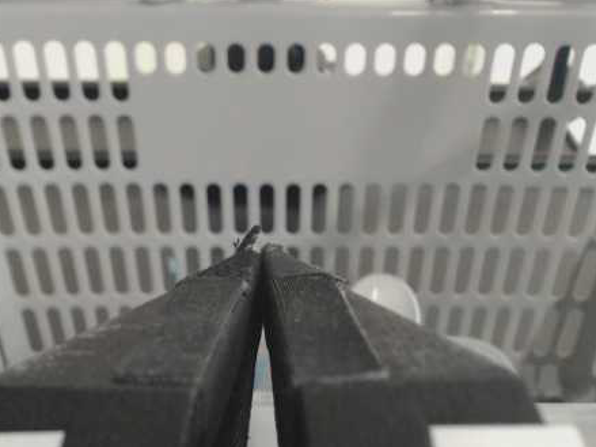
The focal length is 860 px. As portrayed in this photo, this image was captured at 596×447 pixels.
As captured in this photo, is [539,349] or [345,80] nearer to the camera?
[345,80]

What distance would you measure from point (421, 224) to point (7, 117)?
0.266m

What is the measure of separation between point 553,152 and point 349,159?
12.1cm

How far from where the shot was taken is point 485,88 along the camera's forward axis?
49.8cm

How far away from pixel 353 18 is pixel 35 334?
304 millimetres

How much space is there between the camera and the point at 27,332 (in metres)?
0.579

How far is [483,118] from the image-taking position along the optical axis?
50.7 cm

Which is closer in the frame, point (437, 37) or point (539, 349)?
point (437, 37)

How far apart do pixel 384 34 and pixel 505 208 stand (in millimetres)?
156

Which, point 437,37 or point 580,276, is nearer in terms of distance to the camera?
point 437,37

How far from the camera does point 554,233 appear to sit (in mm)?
553

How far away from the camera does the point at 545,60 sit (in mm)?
478

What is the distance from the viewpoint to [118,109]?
50.2cm

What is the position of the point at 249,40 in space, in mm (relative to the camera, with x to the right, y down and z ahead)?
(-26, -99, 466)

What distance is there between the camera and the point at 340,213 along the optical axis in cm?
55.5

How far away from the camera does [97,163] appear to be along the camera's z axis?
1.790 feet

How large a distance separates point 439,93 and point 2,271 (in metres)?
0.290

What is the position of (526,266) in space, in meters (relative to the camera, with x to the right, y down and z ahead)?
(0.148, 0.028, 0.564)

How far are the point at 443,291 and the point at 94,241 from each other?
0.227m

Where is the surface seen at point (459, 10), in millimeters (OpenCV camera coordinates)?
(85, -112, 456)

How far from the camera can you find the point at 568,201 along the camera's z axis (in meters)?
0.537
